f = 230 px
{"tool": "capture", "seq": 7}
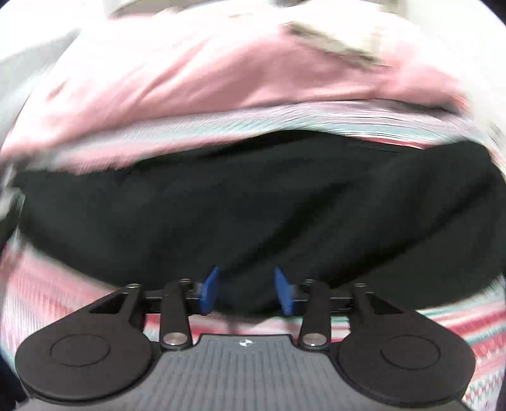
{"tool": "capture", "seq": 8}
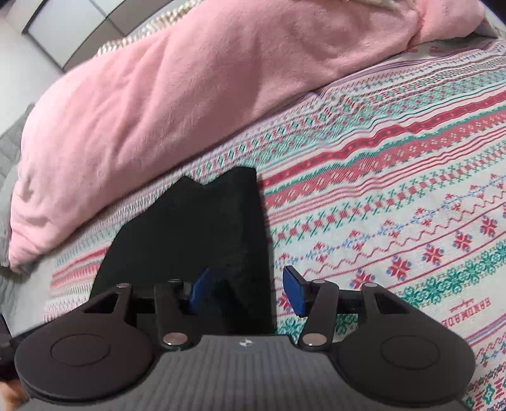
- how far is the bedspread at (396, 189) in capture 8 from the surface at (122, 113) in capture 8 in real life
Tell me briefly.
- Around 41.7cm, point to point.
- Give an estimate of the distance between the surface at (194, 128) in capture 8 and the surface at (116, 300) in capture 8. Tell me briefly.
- roughly 30.3cm
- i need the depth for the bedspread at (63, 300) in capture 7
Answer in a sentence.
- I'd say 17.1cm.
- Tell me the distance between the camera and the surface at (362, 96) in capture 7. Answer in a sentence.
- It's roughly 34.6cm from the lens.
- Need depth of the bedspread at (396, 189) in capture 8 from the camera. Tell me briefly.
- Somewhere near 17.7cm.
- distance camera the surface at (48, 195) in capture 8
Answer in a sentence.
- It's roughly 42.6cm from the lens.
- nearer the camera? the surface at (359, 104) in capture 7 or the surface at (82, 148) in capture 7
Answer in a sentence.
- That would be the surface at (359, 104) in capture 7.
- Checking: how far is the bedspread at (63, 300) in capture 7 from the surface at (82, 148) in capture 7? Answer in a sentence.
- That's roughly 42.6cm.
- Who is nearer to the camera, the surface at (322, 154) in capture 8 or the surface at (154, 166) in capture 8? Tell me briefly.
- Going with the surface at (322, 154) in capture 8.
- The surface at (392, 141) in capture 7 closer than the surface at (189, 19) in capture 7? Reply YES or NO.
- YES
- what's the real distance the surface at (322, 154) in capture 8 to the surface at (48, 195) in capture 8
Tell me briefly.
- roughly 60.4cm
